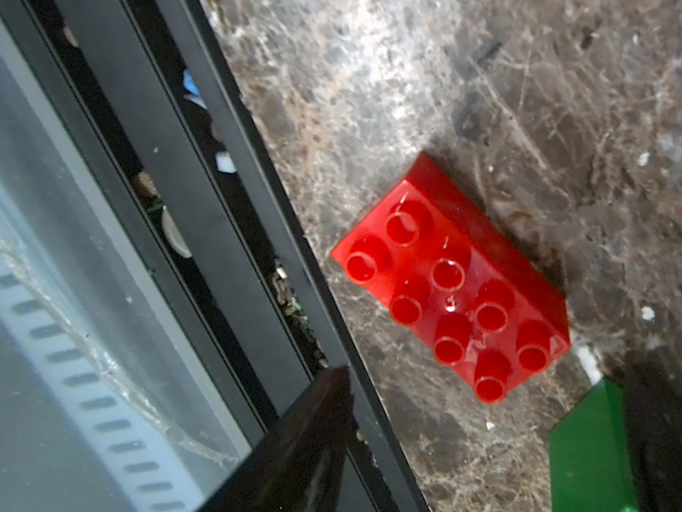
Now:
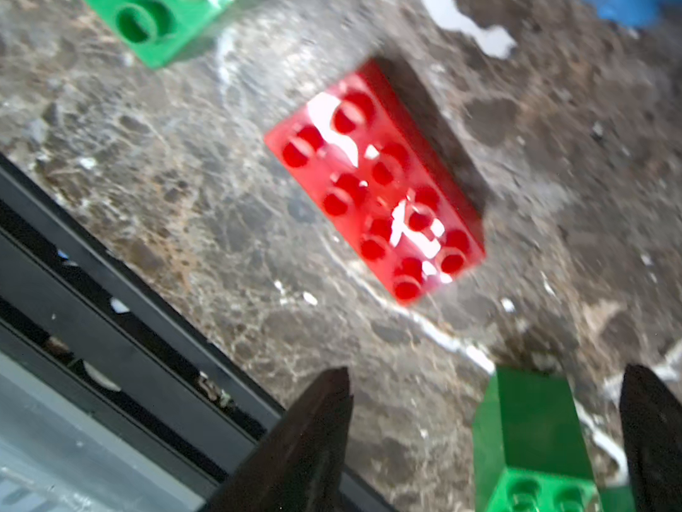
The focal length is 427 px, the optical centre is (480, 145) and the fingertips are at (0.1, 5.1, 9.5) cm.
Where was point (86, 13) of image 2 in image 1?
out of view
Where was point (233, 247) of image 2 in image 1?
[375, 139]
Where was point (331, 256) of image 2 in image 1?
[477, 187]
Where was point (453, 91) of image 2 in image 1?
out of view
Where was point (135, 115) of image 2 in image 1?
out of view
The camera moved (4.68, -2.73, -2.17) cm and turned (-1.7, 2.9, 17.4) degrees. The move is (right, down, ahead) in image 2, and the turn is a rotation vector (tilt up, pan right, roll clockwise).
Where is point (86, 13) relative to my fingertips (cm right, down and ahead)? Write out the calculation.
In image 1: out of view, so can't triangulate
Estimated depth ~ 11.6 cm
Right of the camera ~ -10.8 cm
Down from the camera ~ -3.4 cm
From the fingertips = (right, down, depth) - fingertips = (-10.8, -3.4, 11.6) - (0.1, 5.1, 9.5) = (-10.9, -8.5, 2.1) cm
Between the fingers? no
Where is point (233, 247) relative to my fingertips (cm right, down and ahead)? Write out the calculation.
In image 1: (375, 139)
Lens distortion: small
With the camera's turn undone = (375, 139) rotated by (1.7, -2.9, -17.4) degrees = (353, 162)
Disparity in x = 353 - 233 = 120 px
Pixels from centre = 353 - 480 = -127 px
Depth = (focal length * move right - pixels from centre * move ahead) / disparity = (427 * 4.68 - (-127) * (-2.17)) / 120 = (1998.36 - 275.59) / 120 = 1722.77 / 120 = 14.4 cm
Right of the camera ~ -8.4 cm
Down from the camera ~ 3.2 cm
From the fingertips = (right, down, depth) - fingertips = (-8.4, 3.2, 14.4) - (0.1, 5.1, 9.5) = (-8.5, -1.9, 4.9) cm
Between the fingers? no
